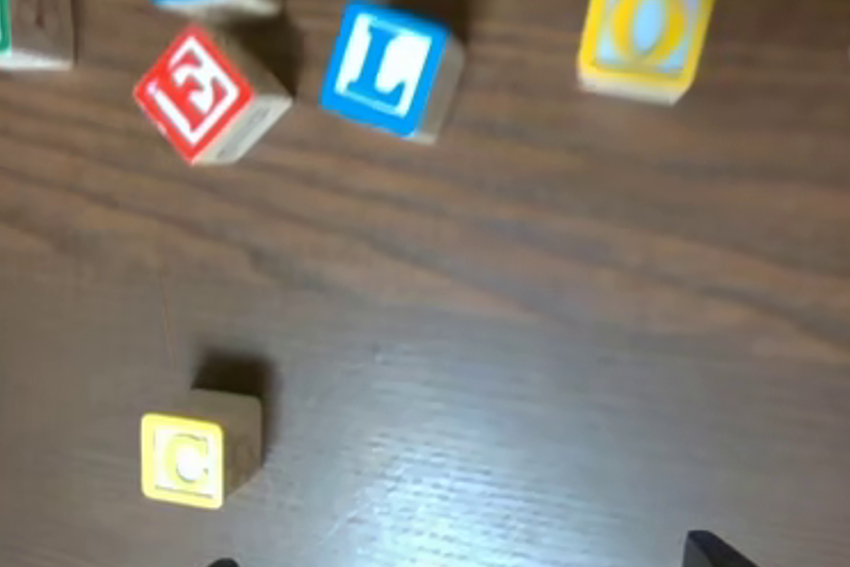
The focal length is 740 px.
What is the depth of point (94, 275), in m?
0.274
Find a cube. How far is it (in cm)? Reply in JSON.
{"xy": [1, 14], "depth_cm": 22.8}
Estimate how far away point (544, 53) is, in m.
0.225
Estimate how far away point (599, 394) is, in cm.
24.2
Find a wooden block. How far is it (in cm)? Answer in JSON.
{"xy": [213, 99], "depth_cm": 21.9}
